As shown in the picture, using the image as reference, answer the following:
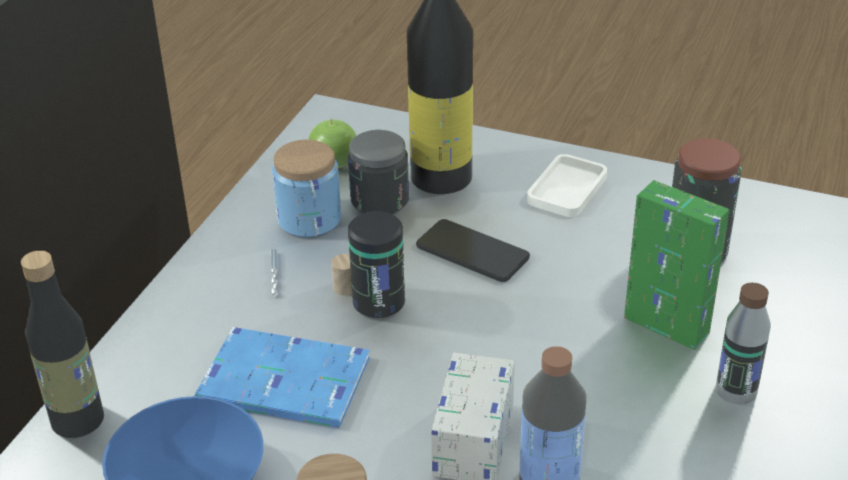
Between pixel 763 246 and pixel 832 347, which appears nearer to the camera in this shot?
pixel 832 347

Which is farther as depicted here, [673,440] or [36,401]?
[36,401]

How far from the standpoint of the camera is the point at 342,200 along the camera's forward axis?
1776 millimetres

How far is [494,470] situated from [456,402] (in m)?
0.082

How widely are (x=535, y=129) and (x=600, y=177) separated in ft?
4.330

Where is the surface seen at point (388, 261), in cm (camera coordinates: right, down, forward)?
(-4.2, 2.6, 152.3)

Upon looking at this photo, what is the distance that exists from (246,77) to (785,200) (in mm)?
1861

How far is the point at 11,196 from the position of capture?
179.4 centimetres

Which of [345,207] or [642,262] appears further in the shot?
[345,207]

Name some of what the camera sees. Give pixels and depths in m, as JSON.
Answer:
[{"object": "box", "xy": [675, 263], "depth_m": 1.471}, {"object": "jar", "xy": [378, 172], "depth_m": 1.696}]

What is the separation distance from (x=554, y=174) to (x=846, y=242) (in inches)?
15.94

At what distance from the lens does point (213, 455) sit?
1.396 meters

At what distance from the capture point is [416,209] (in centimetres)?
175.6

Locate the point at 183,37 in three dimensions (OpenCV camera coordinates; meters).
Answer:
(-0.657, -0.553, 3.486)

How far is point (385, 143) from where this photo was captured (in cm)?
171.6

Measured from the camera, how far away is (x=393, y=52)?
11.157 feet

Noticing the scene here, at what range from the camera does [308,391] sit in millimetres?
1461

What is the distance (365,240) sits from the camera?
59.25 inches
